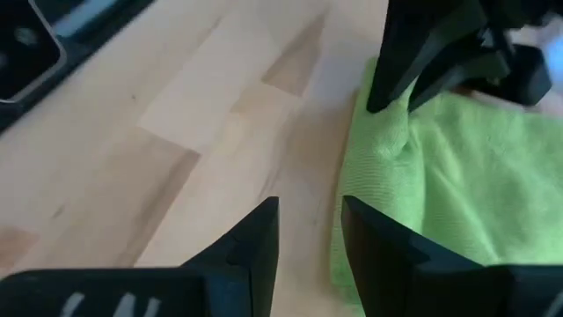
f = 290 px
The spot at pixel (x=387, y=298) or the spot at pixel (x=127, y=57), farther from camera? The spot at pixel (x=127, y=57)
Can you see whether the spot at pixel (x=167, y=39) or the spot at pixel (x=320, y=188) is farther from the camera? The spot at pixel (x=167, y=39)
Can you tell how far the spot at pixel (x=479, y=104) is from the camera? Answer in centimeters. Round it. 21 centimetres
